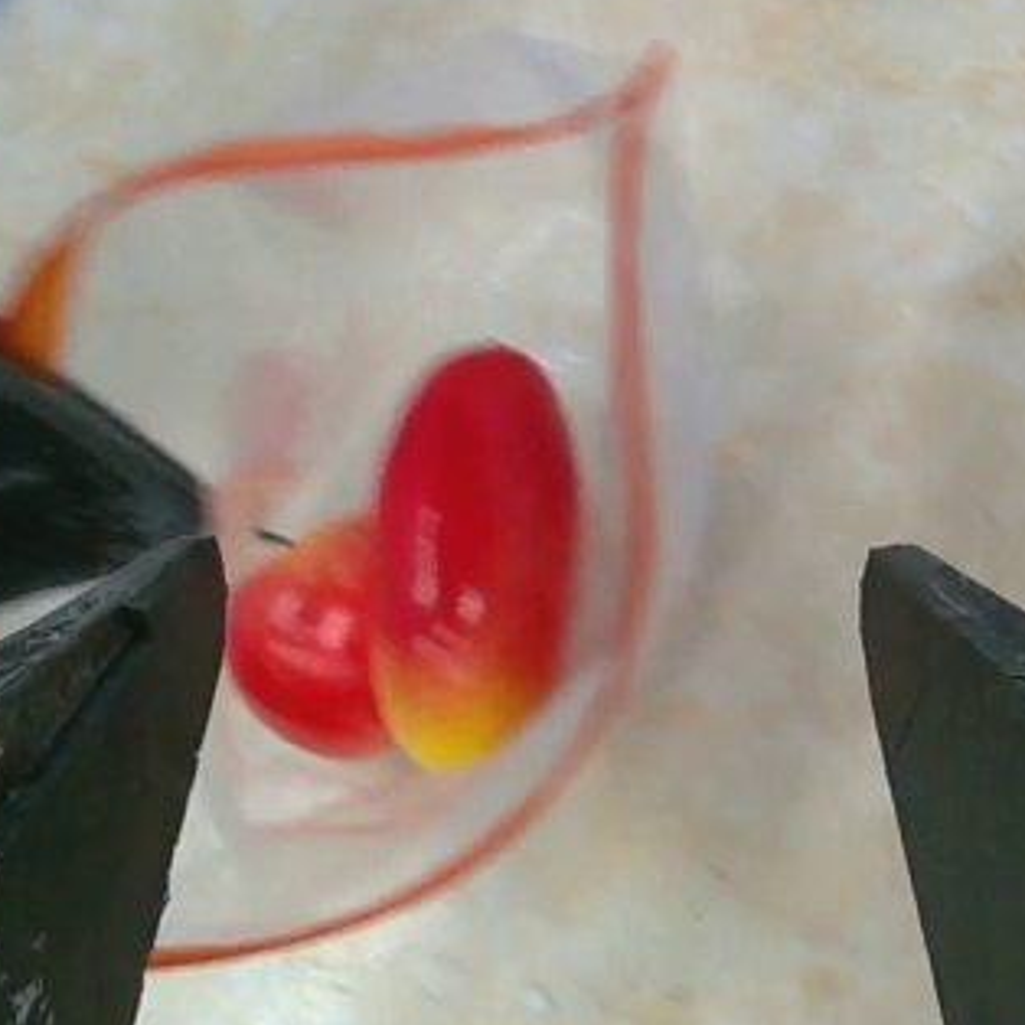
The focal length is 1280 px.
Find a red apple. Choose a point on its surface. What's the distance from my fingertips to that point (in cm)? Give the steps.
Where the fingertips would meet: at (545, 562), depth ≈ 14.9 cm
Red apple: at (298, 615), depth ≈ 38.3 cm
Forward = object depth - fingertip depth = 38.3 - 14.9 = 23.4 cm
Right of the fingertips ≈ -8.0 cm
Down from the fingertips ≈ 4.8 cm
Straight-line distance = sqrt(forward^2 + right^2 + down^2) = sqrt(23.4^2 + (-8.0)^2 + 4.8^2) = 25.2 cm
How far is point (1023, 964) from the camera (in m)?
0.10
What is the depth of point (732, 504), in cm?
44.1
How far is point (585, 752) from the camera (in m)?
0.42
